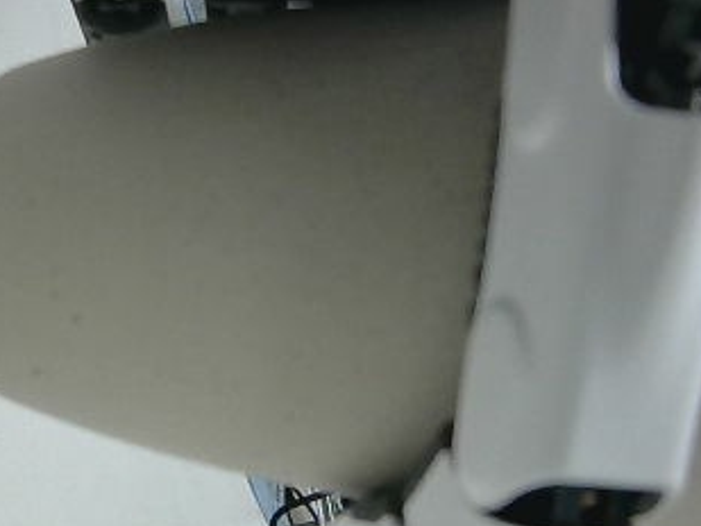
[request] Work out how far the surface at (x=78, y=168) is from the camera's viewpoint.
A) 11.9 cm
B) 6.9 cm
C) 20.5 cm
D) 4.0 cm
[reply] A
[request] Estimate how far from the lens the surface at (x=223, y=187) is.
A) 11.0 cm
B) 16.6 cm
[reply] A
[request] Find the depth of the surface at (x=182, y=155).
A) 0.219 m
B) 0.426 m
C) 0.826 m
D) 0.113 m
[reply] D
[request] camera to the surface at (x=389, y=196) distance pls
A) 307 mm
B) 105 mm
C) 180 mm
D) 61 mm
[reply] B
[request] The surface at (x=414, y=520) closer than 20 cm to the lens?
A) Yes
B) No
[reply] A
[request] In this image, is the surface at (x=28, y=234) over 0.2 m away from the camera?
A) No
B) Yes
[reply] A
